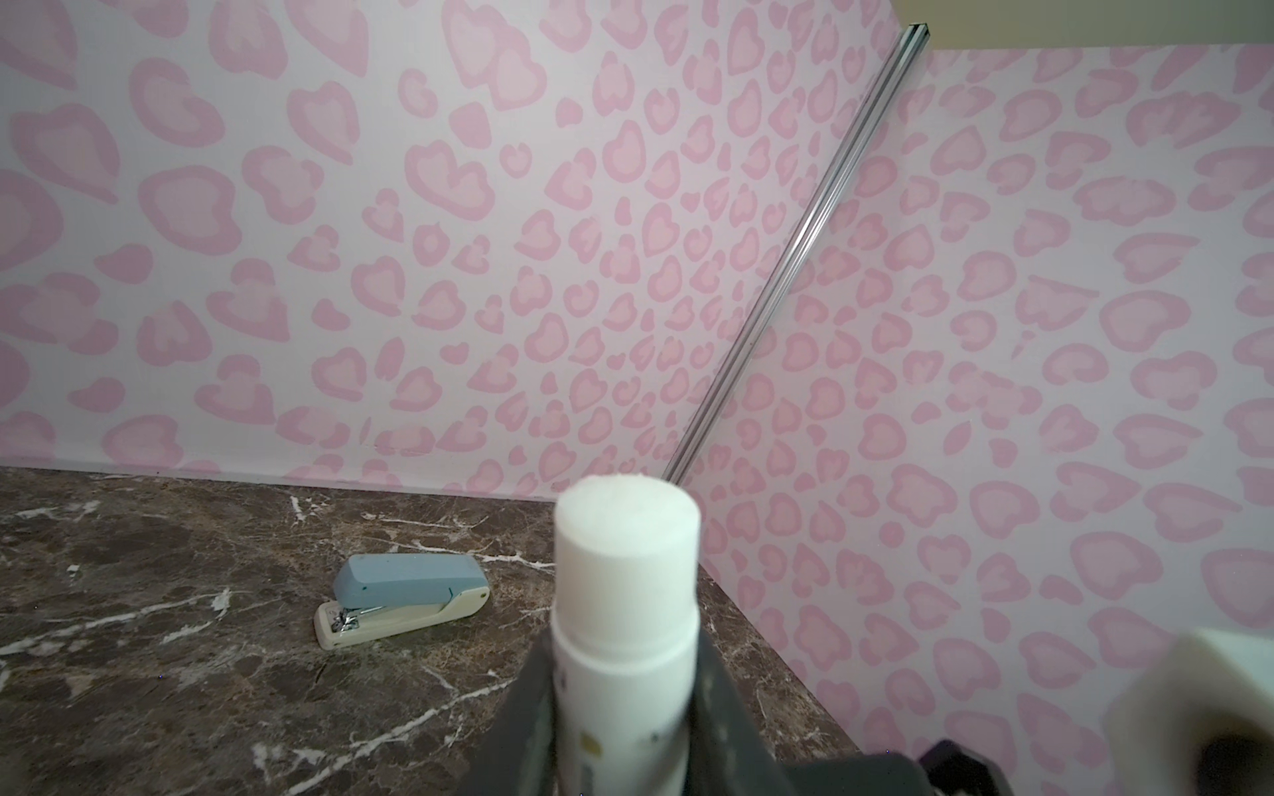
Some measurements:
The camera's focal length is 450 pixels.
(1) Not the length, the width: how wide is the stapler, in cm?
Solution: 7.5
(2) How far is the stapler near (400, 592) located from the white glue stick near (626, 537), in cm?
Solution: 41.5
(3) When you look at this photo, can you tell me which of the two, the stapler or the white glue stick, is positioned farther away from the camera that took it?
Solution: stapler
